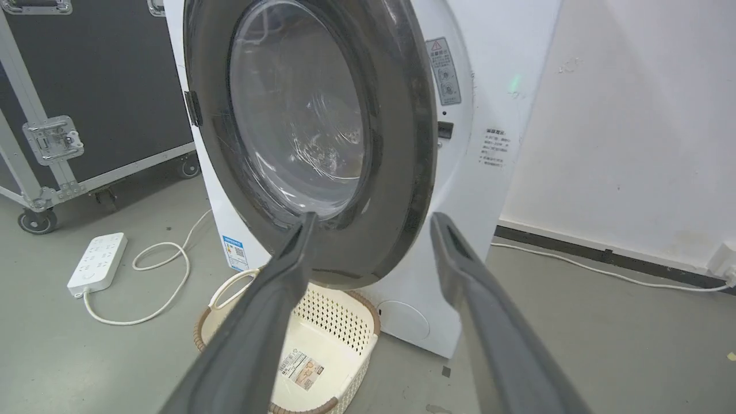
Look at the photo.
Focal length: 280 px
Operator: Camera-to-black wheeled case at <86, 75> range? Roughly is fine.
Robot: roughly 82 centimetres
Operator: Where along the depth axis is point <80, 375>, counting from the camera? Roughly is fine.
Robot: roughly 53 centimetres
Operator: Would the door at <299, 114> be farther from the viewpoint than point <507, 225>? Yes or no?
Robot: no
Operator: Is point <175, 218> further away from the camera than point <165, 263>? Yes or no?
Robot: yes
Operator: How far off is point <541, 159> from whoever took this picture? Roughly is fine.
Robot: roughly 82 centimetres
